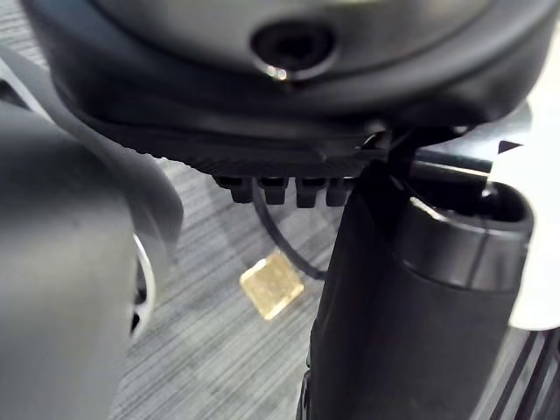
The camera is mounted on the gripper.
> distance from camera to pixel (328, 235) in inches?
Pixel (328, 235) appears at a camera distance of 26.4 in.
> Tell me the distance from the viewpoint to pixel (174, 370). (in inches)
The distance between the lens and pixel (174, 370) is 19.9 in.
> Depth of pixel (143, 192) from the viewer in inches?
The camera is separated from pixel (143, 192) by 5.9 in.
